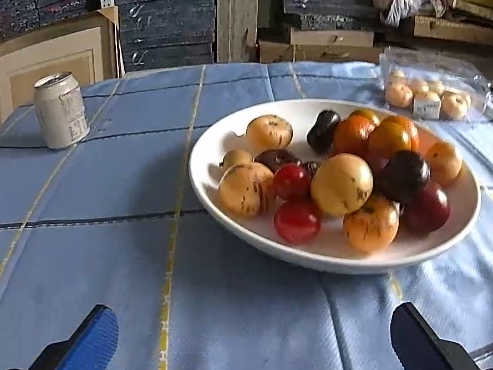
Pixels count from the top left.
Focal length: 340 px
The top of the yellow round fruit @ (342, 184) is 2.6in above the tabletop.
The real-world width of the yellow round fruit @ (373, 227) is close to 1.7in.
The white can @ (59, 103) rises 3.4in from the tabletop.
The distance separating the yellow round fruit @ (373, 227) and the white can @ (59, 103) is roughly 14.6in.
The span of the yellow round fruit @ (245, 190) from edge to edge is 1.6in.
